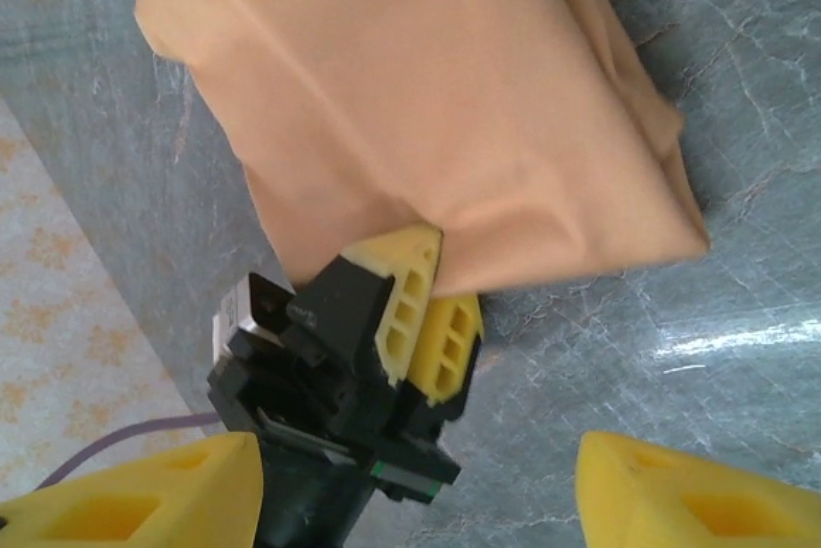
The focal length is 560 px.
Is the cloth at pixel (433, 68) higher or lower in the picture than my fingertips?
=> higher
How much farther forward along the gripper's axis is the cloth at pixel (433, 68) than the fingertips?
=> 12 cm
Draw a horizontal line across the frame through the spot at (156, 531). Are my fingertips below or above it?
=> above
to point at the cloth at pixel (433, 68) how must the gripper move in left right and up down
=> 1 cm right; 5 cm up
